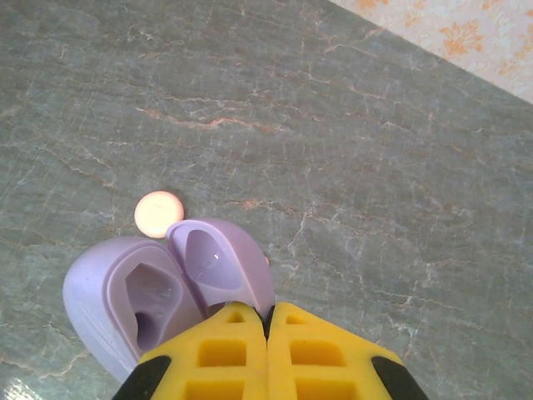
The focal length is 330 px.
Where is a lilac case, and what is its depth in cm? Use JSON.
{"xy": [136, 292], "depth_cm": 7.8}
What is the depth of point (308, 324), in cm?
7.7
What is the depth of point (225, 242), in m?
0.079
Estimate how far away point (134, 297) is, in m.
0.078
